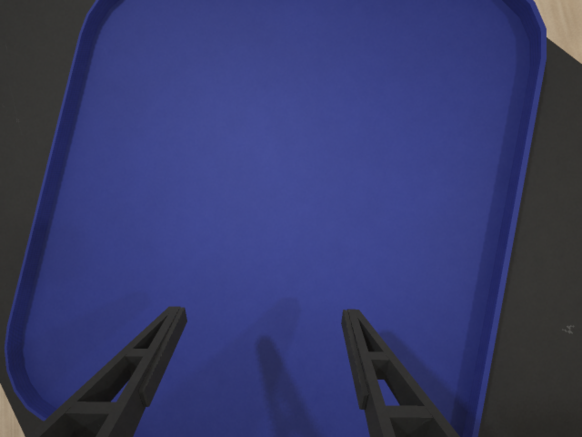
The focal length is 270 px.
Still short of the spot at (x=39, y=264) after the jaws advance 20 centimeters straight ahead? No
Along the approach axis, how far is the tray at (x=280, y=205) ahead of the jaws? Estimated 6.4 centimeters.
Break down the path from the hand to the spot at (x=516, y=329) into its three gripper-frame parts. I'd say 12.5 centimeters to the right, 2.0 centimeters down and 1.1 centimeters forward.
